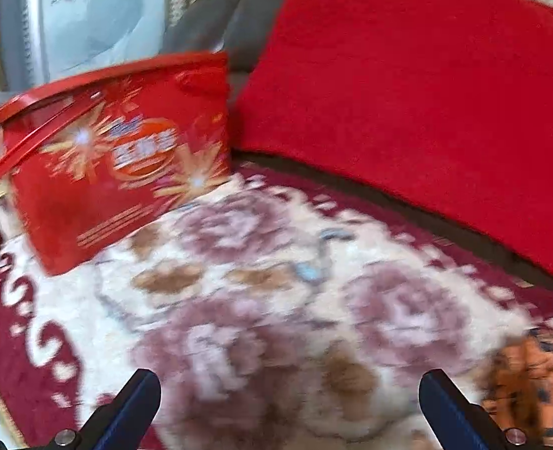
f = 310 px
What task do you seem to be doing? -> Possibly reaching for something on the sofa; it's unclear
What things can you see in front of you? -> I can see a red package with a handle, a floral fabric with a dark red border, a large red cushion-like surface, and a bit of orange and black patterned material.
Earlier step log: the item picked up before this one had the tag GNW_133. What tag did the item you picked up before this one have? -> GNW_133
the depth at the surface at (x=72, y=393)? Tell me briefly. -> Somewhere near 6.3 in.
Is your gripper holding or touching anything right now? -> No, the gripper's fingers are open and nothing is between them.
